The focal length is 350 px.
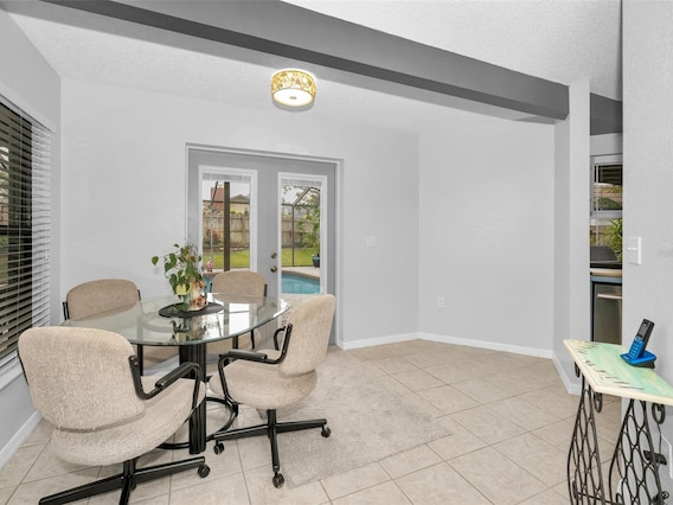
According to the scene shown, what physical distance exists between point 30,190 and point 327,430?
2.58 meters

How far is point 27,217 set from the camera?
2.24 metres

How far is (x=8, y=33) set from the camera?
191 cm

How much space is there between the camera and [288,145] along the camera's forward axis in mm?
3572

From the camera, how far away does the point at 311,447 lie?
6.84 ft

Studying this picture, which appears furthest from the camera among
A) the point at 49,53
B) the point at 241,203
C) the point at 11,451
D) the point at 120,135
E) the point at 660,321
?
the point at 241,203

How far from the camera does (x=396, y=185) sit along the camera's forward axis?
421 centimetres

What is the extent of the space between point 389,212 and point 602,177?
230 cm

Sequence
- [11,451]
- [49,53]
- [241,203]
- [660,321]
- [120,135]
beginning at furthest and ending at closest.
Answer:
[241,203] → [120,135] → [49,53] → [11,451] → [660,321]

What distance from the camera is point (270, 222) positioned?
12.3 feet

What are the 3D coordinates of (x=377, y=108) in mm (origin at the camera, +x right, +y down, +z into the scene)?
(396, -1425, 3452)

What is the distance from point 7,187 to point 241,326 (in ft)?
5.44

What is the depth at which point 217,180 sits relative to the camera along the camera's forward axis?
3.50 meters

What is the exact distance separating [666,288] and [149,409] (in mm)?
2213

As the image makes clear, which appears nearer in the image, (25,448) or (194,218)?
(25,448)

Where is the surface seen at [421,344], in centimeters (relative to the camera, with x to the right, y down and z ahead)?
(99, 109, 414)

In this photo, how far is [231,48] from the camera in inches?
91.4

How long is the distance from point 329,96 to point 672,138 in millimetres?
2437

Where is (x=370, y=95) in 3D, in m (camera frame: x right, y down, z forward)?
(0.30, -1.41, 3.14)

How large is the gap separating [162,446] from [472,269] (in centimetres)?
349

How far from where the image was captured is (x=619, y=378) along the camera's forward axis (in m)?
1.29

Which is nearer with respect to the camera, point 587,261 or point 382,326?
point 587,261

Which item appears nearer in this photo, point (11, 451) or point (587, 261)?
point (11, 451)
